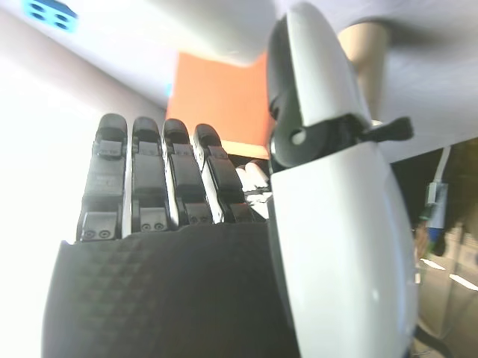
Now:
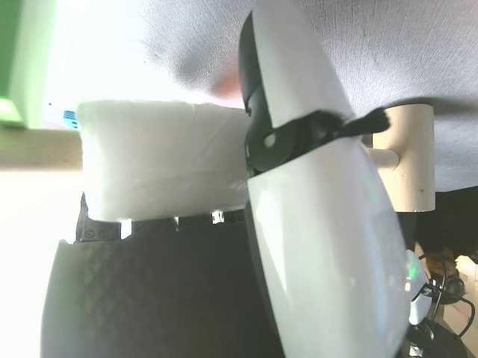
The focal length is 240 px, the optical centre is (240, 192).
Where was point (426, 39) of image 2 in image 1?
out of view
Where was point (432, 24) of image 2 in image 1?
out of view
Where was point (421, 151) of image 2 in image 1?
[379, 66]
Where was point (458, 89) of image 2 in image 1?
[414, 12]
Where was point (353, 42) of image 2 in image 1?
out of view
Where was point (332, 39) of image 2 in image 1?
out of view
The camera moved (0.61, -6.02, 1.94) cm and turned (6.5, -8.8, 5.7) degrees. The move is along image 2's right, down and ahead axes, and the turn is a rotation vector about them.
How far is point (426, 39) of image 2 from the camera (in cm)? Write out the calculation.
Same point in image 1: out of view, so can't triangulate
Estimated depth ≈ 9.5 cm
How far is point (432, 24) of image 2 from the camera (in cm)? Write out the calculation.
Same point in image 1: out of view, so can't triangulate
Estimated depth ≈ 8.7 cm
